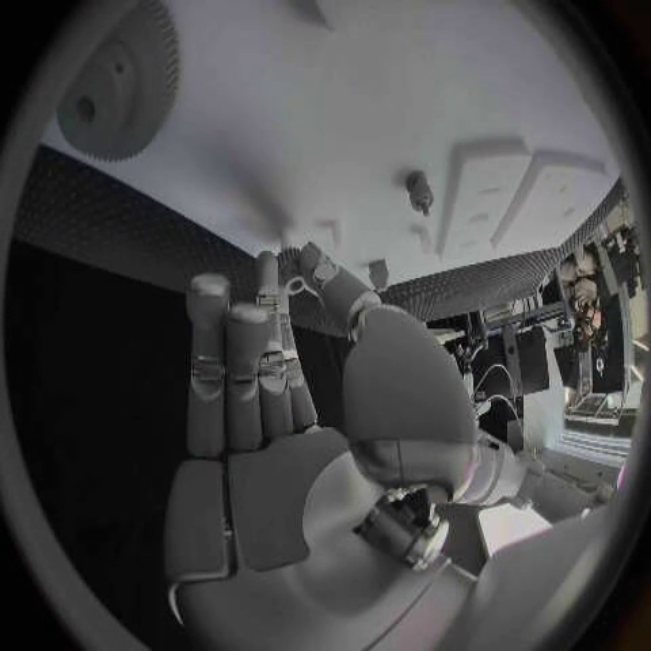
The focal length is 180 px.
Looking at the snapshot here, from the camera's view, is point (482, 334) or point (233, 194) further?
point (482, 334)

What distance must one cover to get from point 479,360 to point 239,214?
1414 mm

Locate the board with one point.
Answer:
[341,96]

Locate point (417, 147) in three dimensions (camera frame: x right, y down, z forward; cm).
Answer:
(5.0, -7.4, 7.0)

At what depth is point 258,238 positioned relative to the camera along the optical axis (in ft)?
0.432

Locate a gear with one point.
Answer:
(121, 75)

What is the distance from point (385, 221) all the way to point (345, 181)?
0.050m

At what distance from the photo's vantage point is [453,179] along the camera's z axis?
81 mm

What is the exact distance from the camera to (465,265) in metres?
0.192

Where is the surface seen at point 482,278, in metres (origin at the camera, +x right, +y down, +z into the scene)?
(0.281, -0.065, 0.241)

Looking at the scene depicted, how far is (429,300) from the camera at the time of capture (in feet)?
1.118

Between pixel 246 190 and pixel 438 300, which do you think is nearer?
pixel 246 190

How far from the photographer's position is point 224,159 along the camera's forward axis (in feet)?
0.228

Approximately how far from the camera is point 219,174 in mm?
76

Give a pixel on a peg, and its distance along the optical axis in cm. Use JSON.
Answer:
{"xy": [421, 191], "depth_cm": 8.4}

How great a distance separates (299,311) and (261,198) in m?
0.236

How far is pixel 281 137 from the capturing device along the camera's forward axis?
0.066m

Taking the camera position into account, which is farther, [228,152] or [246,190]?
[246,190]

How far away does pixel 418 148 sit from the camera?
0.230 ft

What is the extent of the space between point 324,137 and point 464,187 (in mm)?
92
